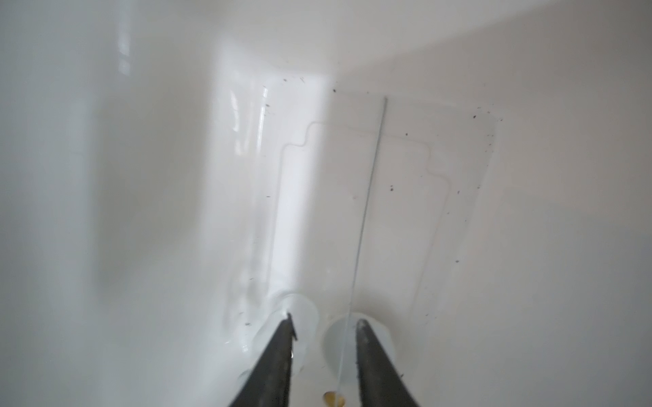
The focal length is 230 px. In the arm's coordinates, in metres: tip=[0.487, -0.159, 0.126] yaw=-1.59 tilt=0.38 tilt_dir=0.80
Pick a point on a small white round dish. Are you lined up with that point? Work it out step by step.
Small white round dish: pixel (333, 347)
Going straight down, the gripper lands at: (358, 239)
Offset right in the image ≈ -0.022 m
Offset up in the image ≈ -0.109 m
Image right, in the arm's axes = (cos(yaw), sin(yaw)) = (cos(-1.59), sin(-1.59)) = (-0.019, -1.000)
Image up, in the arm's axes = (-sin(yaw), cos(yaw)) = (1.000, -0.019)
Move = offset right × image right + offset up × image up = -0.022 × (-0.019, -1.000) + (-0.109) × (1.000, -0.019) = (-0.109, 0.024) m
Target = tip + move = (0.487, -0.159) + (-0.109, 0.024) = (0.378, -0.135) m
Length of the move = √((-0.109)² + 0.024²) = 0.112 m
Lined up (within 0.02 m)? 0.112 ≥ 0.02, so no
